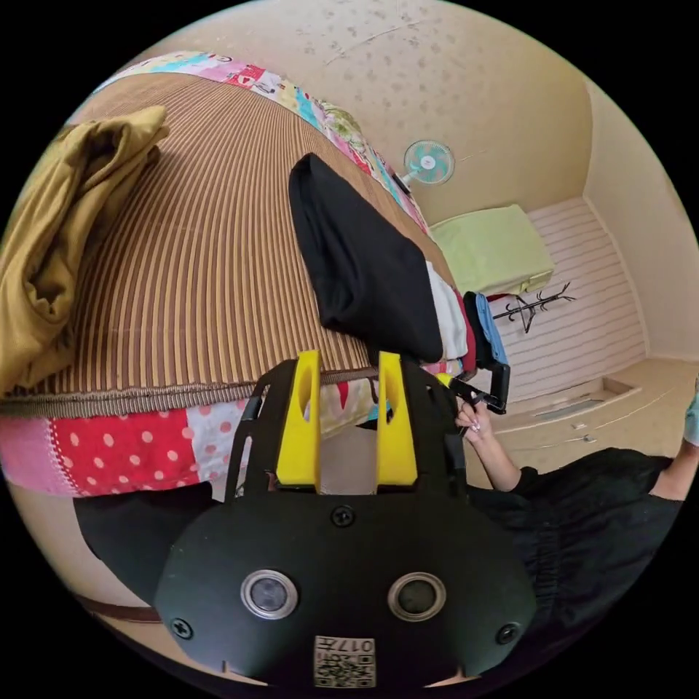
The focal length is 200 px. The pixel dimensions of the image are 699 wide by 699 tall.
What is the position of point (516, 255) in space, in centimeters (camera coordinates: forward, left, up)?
(141.1, -152.8, 94.2)

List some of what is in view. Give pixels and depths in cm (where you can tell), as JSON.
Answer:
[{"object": "fan", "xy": [429, 162]}, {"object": "striped mat", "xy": [218, 277], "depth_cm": 13.6}, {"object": "mustard garment", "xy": [65, 218]}, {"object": "black pants", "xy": [363, 263]}, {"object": "coat rack", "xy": [535, 306]}]

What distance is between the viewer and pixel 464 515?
0.043 metres

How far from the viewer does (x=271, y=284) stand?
0.178 metres

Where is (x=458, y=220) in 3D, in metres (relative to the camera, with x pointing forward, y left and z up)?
(1.629, -1.053, 1.360)

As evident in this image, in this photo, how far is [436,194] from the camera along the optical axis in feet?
4.416

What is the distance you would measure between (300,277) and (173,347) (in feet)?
0.483

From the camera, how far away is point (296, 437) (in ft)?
0.239

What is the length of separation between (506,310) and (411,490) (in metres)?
2.368

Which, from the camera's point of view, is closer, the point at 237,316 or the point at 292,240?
the point at 237,316

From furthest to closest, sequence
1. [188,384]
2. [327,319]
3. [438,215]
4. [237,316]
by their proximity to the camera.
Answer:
1. [438,215]
2. [327,319]
3. [237,316]
4. [188,384]

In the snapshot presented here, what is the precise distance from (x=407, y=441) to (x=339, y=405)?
151mm

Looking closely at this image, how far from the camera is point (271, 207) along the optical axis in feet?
0.651

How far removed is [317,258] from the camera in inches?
8.54

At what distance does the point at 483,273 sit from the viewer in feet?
5.214

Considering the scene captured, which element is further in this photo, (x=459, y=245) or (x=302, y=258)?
(x=459, y=245)

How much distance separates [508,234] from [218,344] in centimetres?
236.3

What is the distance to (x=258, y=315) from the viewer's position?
0.160 m
